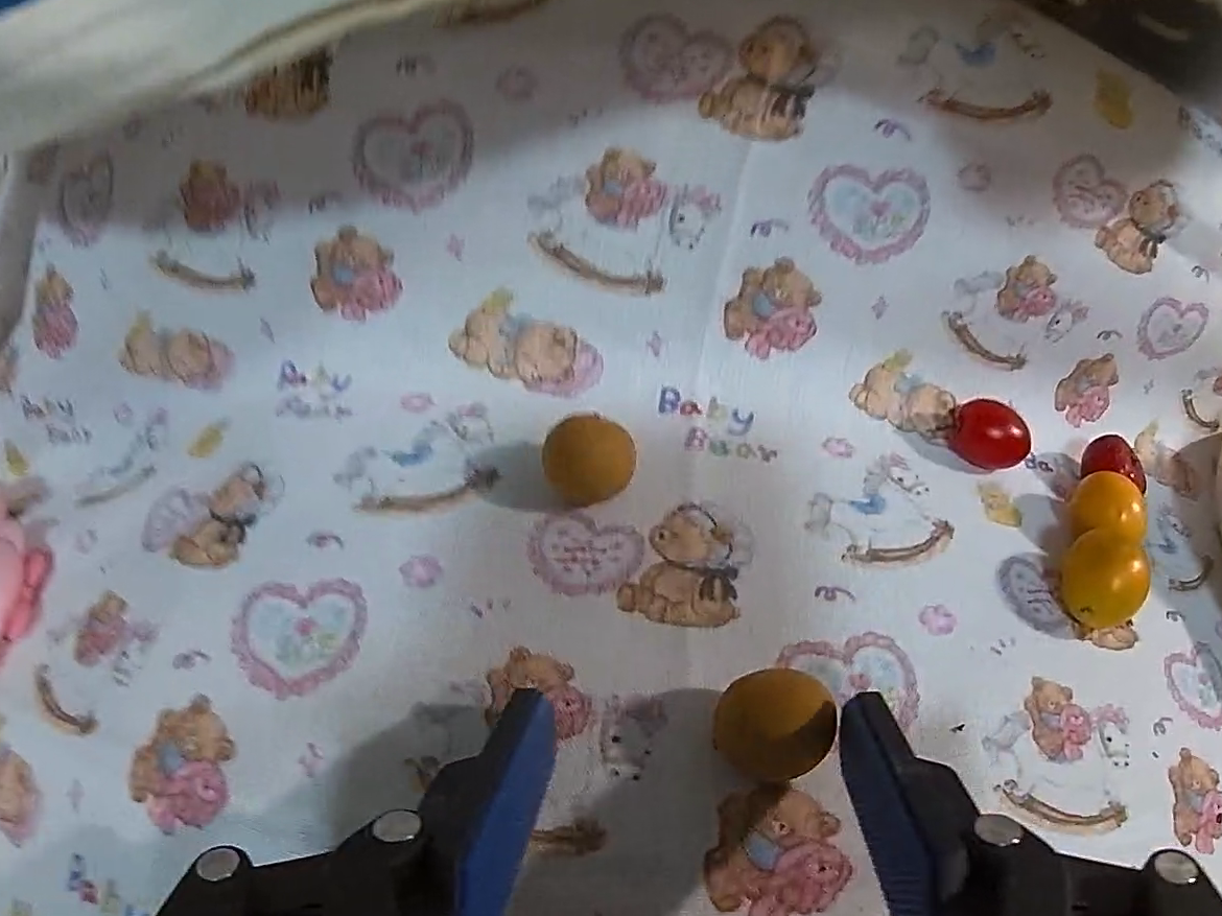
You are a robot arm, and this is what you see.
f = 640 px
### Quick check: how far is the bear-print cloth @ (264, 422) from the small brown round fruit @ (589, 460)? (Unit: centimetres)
11.4 centimetres

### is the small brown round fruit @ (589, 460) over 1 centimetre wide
Yes

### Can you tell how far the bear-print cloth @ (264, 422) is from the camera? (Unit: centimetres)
17.0 centimetres

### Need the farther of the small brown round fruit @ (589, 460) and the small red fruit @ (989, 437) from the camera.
The small red fruit

